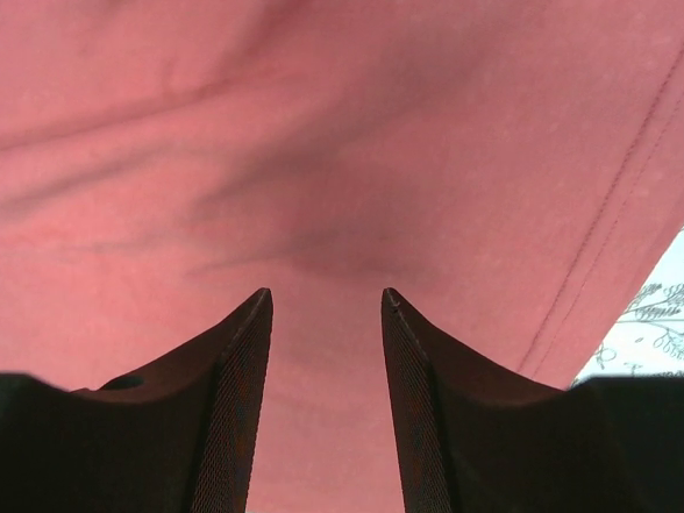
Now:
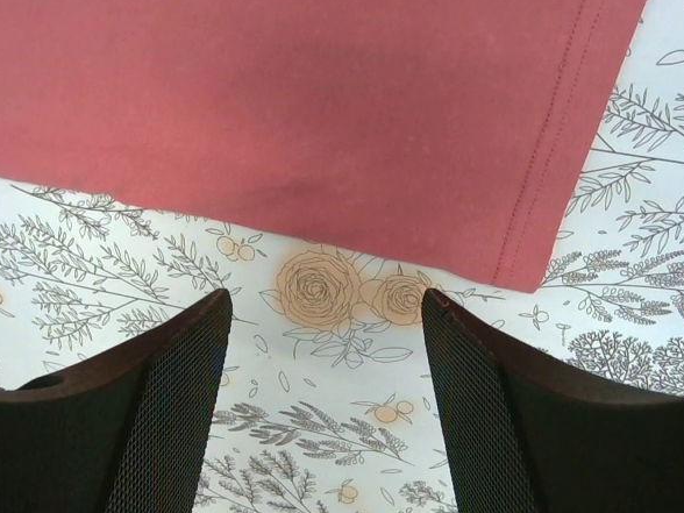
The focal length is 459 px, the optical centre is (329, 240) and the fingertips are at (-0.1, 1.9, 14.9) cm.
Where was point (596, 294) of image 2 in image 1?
[677, 331]
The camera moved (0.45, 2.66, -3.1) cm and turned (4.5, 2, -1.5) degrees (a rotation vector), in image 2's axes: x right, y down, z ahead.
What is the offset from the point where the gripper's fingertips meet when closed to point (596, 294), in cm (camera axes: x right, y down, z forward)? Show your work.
Match in image 1: (677, 331)
Lens distortion: small
With the camera's turn undone = (677, 331) rotated by (-4.5, -2, 1.5) degrees = (656, 375)
Shift in y = 375 - 294 = 81 px
Pixels from centre = 375 - 240 = 135 px
Depth = (focal length · move down - pixels from centre · move ahead) / shift = (459 · 2.66 - 135 · (-3.1)) / 81 = (1220.94 - (-418.5)) / 81 = 1639.44 / 81 = 20.2 cm
Right of the camera ≈ 11.9 cm
Down from the camera ≈ 2.4 cm
Offset = (right, down, depth) - fingertips = (11.9, 2.4, 20.2) - (-0.1, 1.9, 14.9) = (12.0, 0.5, 5.3) cm
Is that point where the fingertips would close? no
